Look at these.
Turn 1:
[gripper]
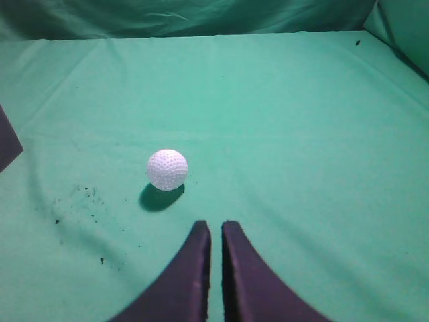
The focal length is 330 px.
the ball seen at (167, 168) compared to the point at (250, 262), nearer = point at (250, 262)
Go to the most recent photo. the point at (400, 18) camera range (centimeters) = 52.3
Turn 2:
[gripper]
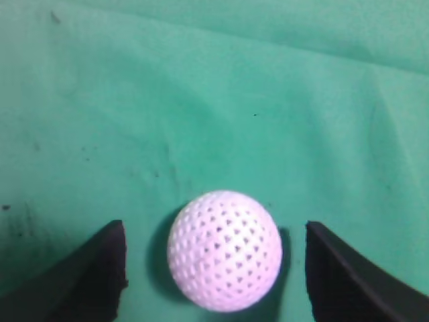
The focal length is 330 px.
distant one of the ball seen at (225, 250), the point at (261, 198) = point at (261, 198)
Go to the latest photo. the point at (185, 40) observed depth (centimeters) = 13.3
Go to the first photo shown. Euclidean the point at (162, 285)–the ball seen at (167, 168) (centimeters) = 23.2
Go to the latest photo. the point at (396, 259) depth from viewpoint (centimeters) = 14.9
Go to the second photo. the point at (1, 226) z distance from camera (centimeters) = 13.8
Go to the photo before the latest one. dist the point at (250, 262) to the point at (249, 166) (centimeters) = 26.4
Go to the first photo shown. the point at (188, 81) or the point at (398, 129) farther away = point at (188, 81)
